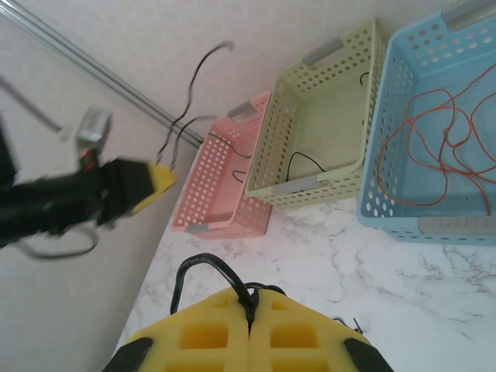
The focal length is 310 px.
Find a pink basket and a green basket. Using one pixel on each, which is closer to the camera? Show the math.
Pink basket: at (215, 209), depth ≈ 70.2 cm
Green basket: at (321, 108), depth ≈ 59.9 cm
Depths: 59.9 < 70.2
Closer to the camera: green basket
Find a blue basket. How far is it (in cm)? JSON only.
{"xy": [429, 56], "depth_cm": 42.0}
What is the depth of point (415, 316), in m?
0.315
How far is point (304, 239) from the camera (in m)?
0.474
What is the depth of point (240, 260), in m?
0.558
